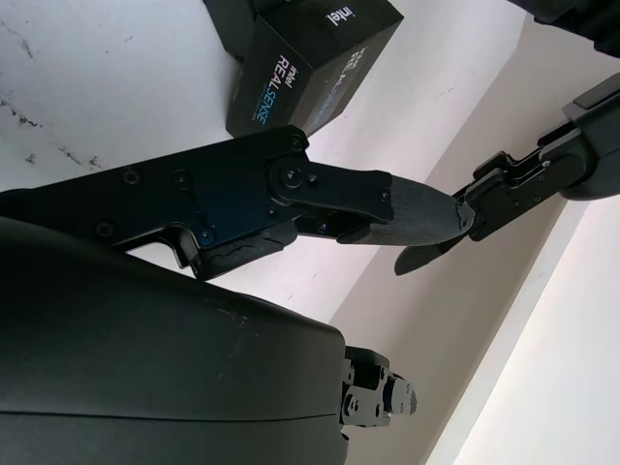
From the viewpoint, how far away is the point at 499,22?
68.0 centimetres

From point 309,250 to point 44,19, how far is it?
0.362 m

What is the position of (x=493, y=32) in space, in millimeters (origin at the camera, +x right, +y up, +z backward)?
(316, 362, -679)

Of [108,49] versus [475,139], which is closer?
[108,49]

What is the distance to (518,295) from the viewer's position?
28.95 inches

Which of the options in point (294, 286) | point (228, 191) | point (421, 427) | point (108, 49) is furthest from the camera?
point (421, 427)

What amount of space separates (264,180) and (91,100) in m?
0.148

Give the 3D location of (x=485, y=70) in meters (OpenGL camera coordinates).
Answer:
(0.340, 0.331, -0.766)

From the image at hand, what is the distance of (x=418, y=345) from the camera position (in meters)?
0.764

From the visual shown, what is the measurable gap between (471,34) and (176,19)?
53.5 centimetres

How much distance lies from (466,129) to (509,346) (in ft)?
1.533

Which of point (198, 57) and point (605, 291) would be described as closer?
point (198, 57)

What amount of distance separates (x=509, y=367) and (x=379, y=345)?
24.9 centimetres

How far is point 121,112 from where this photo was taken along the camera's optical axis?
0.200 metres

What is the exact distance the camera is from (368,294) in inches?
30.23

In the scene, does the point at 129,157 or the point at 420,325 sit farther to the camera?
the point at 420,325

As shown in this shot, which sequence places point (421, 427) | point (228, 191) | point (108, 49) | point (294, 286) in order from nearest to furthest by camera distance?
point (228, 191)
point (108, 49)
point (294, 286)
point (421, 427)

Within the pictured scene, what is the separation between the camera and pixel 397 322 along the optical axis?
0.768m

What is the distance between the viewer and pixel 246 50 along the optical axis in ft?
0.705

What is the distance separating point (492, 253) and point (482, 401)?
0.309 metres

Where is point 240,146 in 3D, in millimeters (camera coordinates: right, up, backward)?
(-18, 20, -87)

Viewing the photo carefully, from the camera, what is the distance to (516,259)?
0.811 meters

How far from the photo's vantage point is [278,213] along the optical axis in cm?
8.8
